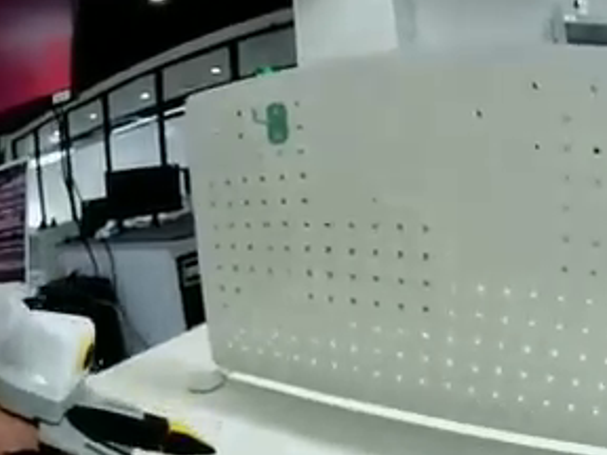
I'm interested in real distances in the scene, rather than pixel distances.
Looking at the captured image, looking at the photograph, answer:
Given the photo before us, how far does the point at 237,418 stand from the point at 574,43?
2.451 meters

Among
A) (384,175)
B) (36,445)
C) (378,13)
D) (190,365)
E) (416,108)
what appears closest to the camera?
(36,445)

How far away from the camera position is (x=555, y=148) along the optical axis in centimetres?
32.6

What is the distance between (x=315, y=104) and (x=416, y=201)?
0.142 m

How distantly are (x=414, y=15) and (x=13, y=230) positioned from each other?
2789 mm

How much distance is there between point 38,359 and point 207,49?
4497 mm

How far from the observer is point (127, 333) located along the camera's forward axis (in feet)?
8.102

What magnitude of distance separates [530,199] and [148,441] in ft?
1.232

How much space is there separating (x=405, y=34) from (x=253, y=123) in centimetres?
253.8

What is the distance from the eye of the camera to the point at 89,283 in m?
2.446

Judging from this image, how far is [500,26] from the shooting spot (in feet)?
7.976

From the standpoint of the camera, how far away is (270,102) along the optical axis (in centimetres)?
47.0

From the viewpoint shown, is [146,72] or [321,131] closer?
[321,131]

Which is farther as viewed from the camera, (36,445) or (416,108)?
(416,108)

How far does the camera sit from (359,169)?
42.7 cm

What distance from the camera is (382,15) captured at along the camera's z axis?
255.9 centimetres

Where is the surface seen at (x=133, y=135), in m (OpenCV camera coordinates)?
(-1.947, -1.138, 4.890)

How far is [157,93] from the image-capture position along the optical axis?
4.642 metres

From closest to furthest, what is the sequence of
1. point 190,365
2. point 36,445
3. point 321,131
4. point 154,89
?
point 36,445 → point 321,131 → point 190,365 → point 154,89

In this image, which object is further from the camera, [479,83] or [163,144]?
[163,144]

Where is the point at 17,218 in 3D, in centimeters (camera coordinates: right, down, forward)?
(-50.5, -4.3, 68.1)

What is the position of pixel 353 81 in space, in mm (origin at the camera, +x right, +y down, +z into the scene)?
(47, -144, 417)

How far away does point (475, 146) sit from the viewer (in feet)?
1.196
